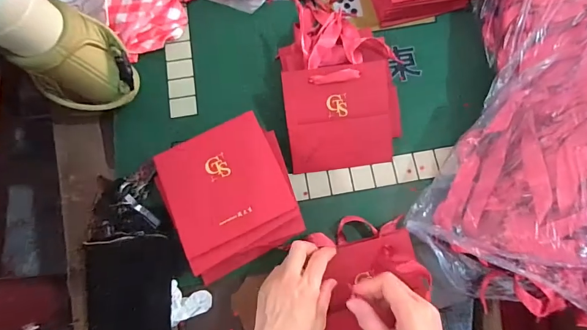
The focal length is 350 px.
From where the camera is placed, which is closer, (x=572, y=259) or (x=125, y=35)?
(x=572, y=259)

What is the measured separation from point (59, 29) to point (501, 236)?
20.75 inches

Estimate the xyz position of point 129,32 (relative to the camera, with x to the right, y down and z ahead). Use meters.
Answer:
(-0.240, -0.196, 0.519)

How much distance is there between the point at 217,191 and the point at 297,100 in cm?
15.4

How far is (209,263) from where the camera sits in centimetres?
41.8

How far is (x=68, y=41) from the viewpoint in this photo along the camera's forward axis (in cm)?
38.6

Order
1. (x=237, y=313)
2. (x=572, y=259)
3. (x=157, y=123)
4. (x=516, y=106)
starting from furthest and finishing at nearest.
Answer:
(x=157, y=123)
(x=237, y=313)
(x=516, y=106)
(x=572, y=259)

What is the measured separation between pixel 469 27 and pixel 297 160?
1.094ft

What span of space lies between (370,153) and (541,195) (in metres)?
0.206

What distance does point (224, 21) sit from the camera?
0.567 m

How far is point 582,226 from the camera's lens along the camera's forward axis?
352 mm

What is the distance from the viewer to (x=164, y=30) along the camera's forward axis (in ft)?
1.755

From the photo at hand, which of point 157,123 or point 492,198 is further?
point 157,123

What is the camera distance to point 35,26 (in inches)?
13.73

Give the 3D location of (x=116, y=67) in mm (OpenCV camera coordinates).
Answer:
(-229, -128, 462)

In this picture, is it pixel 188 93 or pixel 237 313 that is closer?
pixel 237 313

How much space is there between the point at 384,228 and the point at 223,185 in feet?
0.704

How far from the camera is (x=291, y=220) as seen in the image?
0.434m

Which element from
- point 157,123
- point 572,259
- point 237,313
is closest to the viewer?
point 572,259

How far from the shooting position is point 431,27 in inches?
21.08

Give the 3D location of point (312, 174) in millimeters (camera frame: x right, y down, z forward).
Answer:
(27, 12, 490)

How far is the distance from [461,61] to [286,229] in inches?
14.48

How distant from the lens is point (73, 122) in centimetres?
51.6
